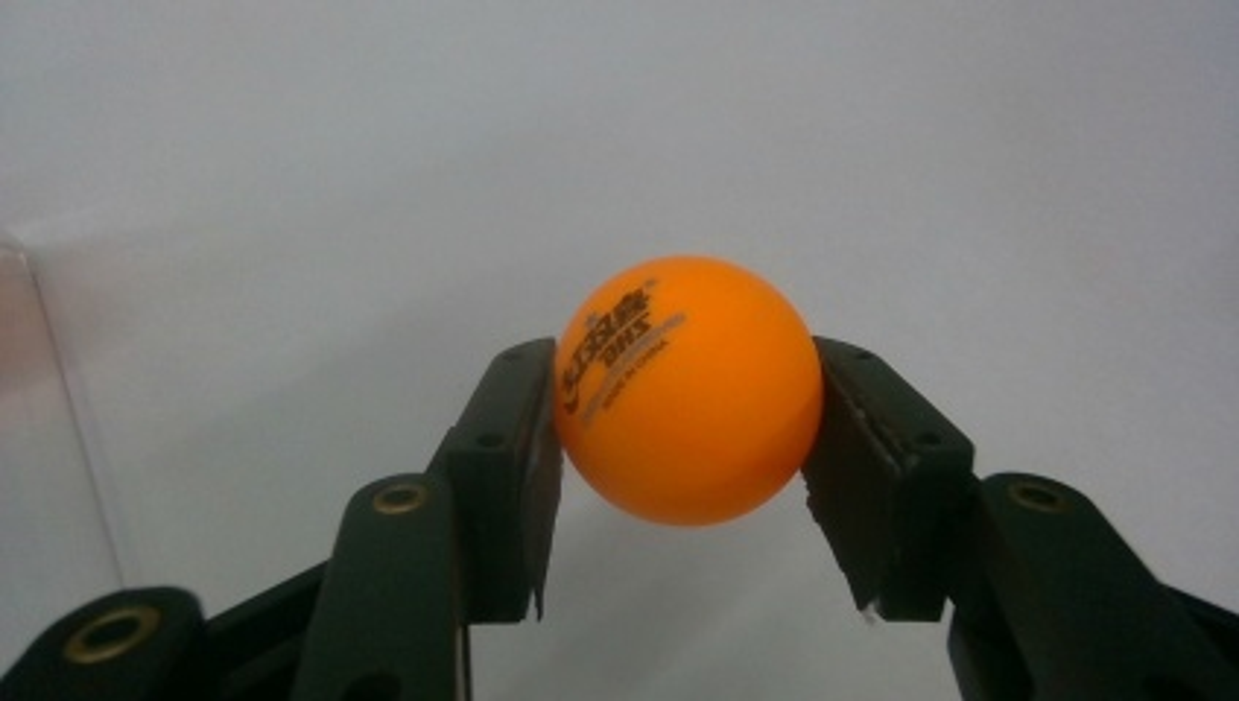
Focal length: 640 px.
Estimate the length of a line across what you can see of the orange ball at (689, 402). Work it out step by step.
Physical size: about 3.4 cm
Endpoints: (689, 258), (689, 524)
Size in the image = 524 - 258 = 266 px
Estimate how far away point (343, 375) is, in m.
0.17
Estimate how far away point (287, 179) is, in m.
0.20
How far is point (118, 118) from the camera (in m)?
0.19
